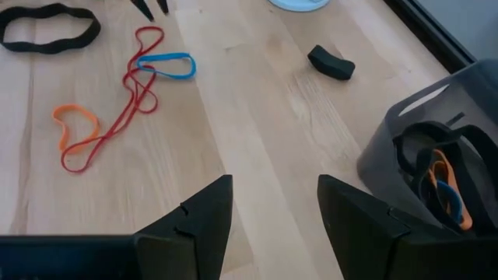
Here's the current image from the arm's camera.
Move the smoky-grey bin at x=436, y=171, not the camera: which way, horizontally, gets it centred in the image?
left

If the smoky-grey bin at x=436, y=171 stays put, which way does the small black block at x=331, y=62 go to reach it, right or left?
right

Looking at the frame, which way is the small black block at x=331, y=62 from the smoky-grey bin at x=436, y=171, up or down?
up

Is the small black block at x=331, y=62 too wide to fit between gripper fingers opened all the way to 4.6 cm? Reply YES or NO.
NO

